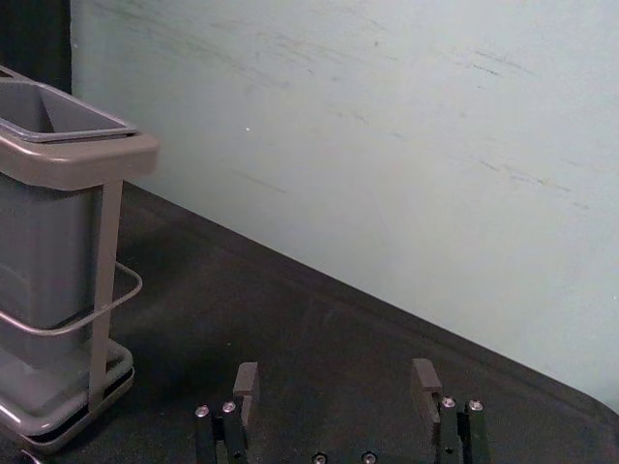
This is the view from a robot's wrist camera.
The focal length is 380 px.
**Question:** For this image, determine the depth of pixel <98, 91>. Measure in inches. Round it. Say it as you would aloud.
**Answer:** Thirty-one inches

**Question:** For this image, determine the depth of pixel <596, 440>. Measure in inches. Round it. Say it as you would aloud.
**Answer:** Thirteen inches

**Question:** For this image, determine the depth of pixel <522, 358>. Measure in inches. Round it. Say it as you would aloud.
**Answer:** Twenty-eight inches

**Question:** For this image, determine the depth of pixel <126, 197>. Measure in inches. Round it. Say it as you would aloud.
**Answer:** Seventeen inches

**Question:** For this image, determine the depth of pixel <80, 330>. Measure in inches. Round it. Say it as you would aloud.
**Answer:** Seven inches

**Question:** For this image, determine the depth of pixel <598, 175>. Measure in inches. Round it. Say it as you would aloud.
**Answer:** Twenty-three inches

**Question:** Guess how far pixel <146, 304> is from the lens. Measure in inches. Round it. Say it as you would aloud.
**Answer:** Twelve inches

**Question:** How far would I have to move to get from pixel <146, 304> to pixel <596, 440> in a straight line, in inches? Round it. Say it as you would aloud.
**Answer:** Sixteen inches

